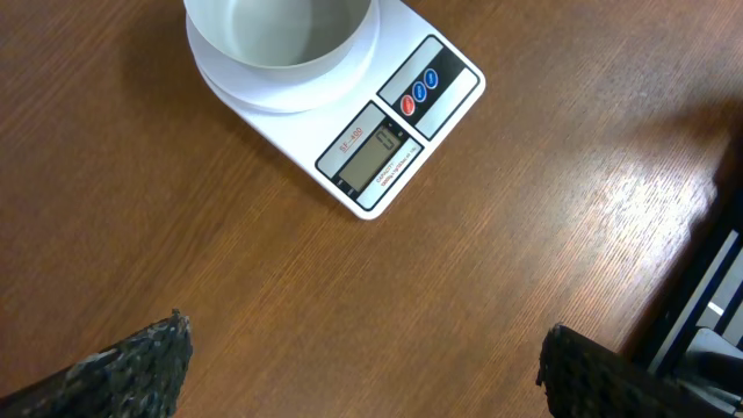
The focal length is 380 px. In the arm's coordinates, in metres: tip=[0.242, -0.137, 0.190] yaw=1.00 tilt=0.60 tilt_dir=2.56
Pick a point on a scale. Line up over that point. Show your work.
Scale: at (360, 122)
Where the gripper would land: (368, 289)
Error right in the image: about -0.008 m
Error up in the image: about 0.127 m
Image right, in the arm's axes = (cos(yaw), sin(yaw)) = (cos(1.00), sin(1.00)) = (0.540, 0.841)
Image up, in the arm's axes = (-sin(yaw), cos(yaw)) = (-0.841, 0.540)
Move = error right * image right + error up * image up = -0.008 * (0.540, 0.841) + 0.127 * (-0.841, 0.540) = (-0.111, 0.062) m
Goal = tip + move = (0.242, -0.137) + (-0.111, 0.062) = (0.131, -0.075) m
Length of the move = sqrt((-0.111)^2 + 0.062^2) = 0.127 m
Lined up before moving (within 0.02 m)? 0.127 >= 0.02, so no
